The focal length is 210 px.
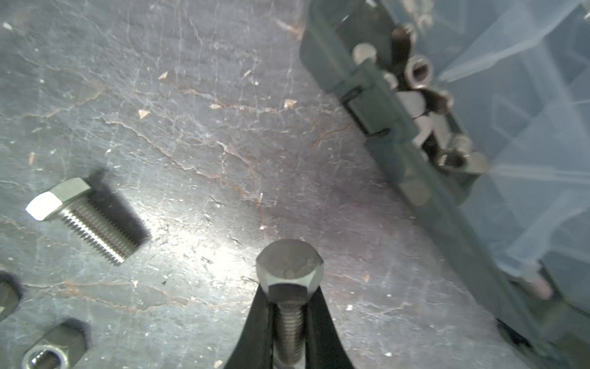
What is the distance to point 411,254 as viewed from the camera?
0.157 m

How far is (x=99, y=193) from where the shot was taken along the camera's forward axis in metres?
0.126

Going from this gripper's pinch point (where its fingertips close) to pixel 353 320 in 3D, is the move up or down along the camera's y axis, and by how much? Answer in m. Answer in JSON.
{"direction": "down", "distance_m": 0.052}

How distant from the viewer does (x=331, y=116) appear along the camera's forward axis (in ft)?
0.453

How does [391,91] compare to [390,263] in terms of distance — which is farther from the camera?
[390,263]

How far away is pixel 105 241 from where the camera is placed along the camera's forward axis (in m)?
0.116

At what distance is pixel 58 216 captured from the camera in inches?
4.30

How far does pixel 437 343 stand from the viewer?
169 millimetres

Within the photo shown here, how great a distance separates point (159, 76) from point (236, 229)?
99 millimetres

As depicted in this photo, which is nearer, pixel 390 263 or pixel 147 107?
pixel 147 107

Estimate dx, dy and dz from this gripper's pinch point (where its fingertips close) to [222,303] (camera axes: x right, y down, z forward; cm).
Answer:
(-4.5, 3.2, 4.8)

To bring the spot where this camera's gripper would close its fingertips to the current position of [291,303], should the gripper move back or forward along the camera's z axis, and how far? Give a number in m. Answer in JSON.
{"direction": "back", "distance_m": 0.032}

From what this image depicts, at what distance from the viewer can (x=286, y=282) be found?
0.062 meters

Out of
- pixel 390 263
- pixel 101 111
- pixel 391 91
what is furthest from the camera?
pixel 390 263

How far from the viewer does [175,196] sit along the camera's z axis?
131 millimetres

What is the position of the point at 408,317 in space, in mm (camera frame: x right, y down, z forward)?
(94, 104, 163)

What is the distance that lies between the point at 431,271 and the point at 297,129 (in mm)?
147

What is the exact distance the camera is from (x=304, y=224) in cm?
14.4

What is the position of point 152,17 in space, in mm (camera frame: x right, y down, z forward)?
(-79, -86, 119)

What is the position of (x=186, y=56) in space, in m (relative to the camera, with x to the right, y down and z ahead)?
(-0.062, -0.067, 0.123)

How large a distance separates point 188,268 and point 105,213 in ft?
0.194

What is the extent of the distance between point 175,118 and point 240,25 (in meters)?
0.066

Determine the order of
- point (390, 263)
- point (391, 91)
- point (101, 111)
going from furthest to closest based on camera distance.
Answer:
1. point (390, 263)
2. point (101, 111)
3. point (391, 91)

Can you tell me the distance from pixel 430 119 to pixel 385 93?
0.223 ft

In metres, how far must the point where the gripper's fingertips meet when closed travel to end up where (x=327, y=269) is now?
0.063

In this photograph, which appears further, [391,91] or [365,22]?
[365,22]

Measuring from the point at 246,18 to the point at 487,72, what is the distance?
0.137 meters
